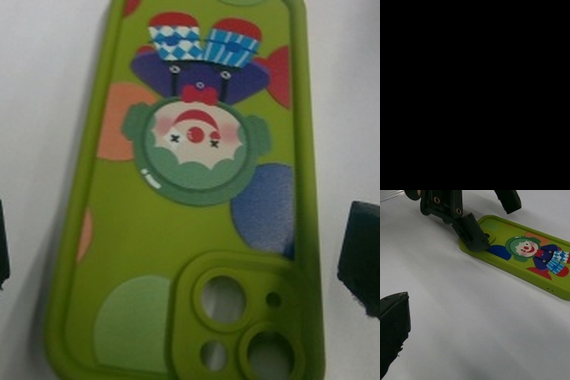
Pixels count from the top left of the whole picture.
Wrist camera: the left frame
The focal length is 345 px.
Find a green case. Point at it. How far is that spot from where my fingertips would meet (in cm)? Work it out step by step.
Where the fingertips would meet: at (171, 212), depth ≈ 11.4 cm
Green case: at (187, 214), depth ≈ 10.3 cm
Forward = object depth − fingertip depth = 10.3 − 11.4 = -1.1 cm
Right of the fingertips ≈ 0.4 cm
Down from the fingertips ≈ 0.0 cm
Distance = √(forward² + right² + down²) = √((-1.1)² + 0.4² + 0.0²) = 1.2 cm
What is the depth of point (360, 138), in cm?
12.6
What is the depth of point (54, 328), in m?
0.090
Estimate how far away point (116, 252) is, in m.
0.099
